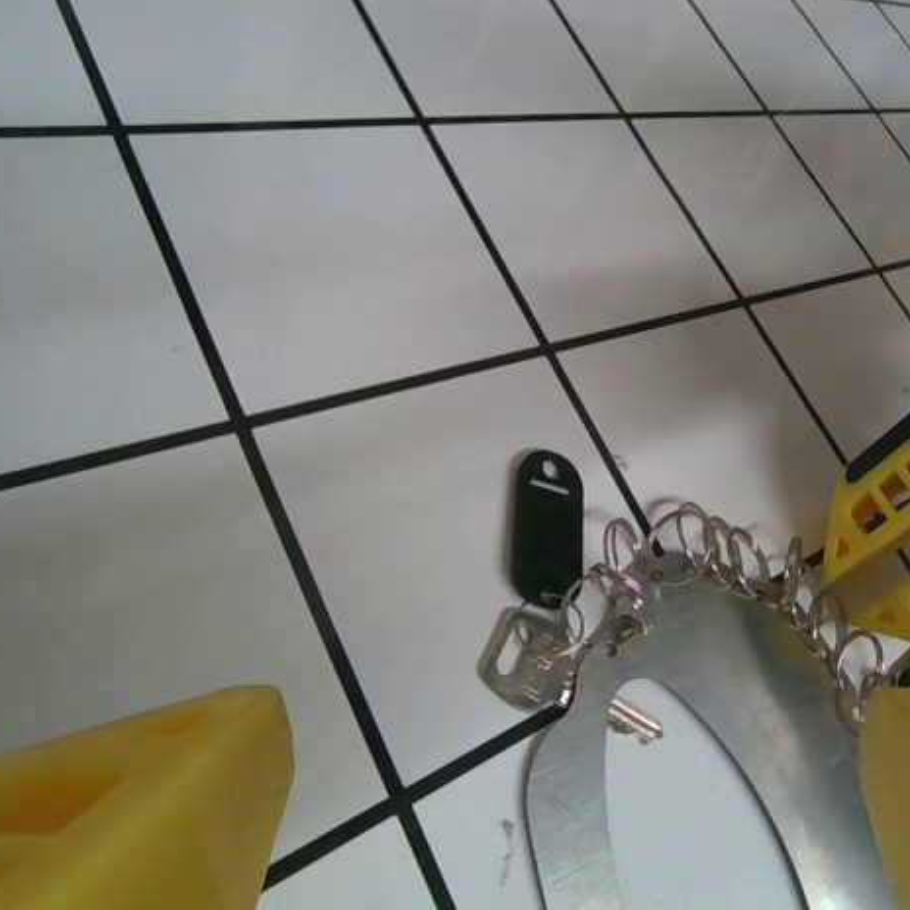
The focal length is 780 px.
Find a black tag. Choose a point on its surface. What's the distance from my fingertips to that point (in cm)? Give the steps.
Where the fingertips would meet: pixel (576, 726), depth ≈ 9.4 cm
Black tag: pixel (544, 567), depth ≈ 21.5 cm
Forward = object depth - fingertip depth = 21.5 - 9.4 = 12.1 cm
Right of the fingertips ≈ -0.7 cm
Down from the fingertips ≈ 0.0 cm
Total distance = √(forward² + right² + down²) = √(12.1² + (-0.7)² + 0.0²) = 12.1 cm
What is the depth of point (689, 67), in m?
0.380
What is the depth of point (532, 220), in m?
0.280
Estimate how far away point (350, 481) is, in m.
0.204
